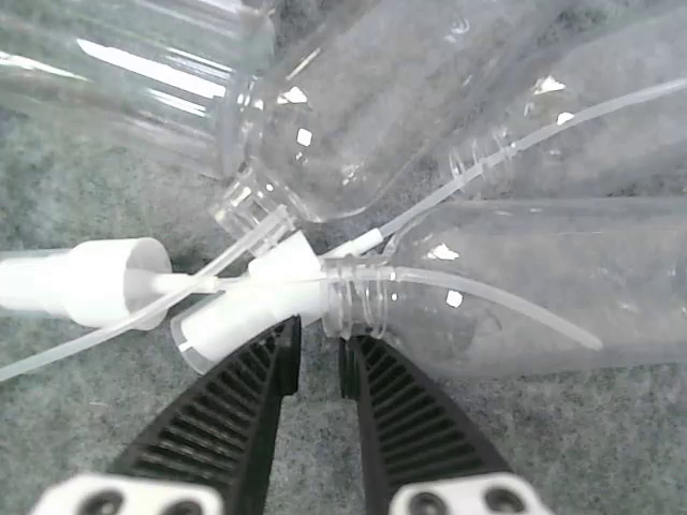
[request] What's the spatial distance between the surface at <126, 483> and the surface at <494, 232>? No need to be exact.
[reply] Best guess: 11 centimetres.
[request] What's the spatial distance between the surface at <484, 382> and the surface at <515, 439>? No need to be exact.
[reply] Best guess: 2 centimetres.
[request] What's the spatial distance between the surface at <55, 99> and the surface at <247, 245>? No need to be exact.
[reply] Best guess: 8 centimetres.
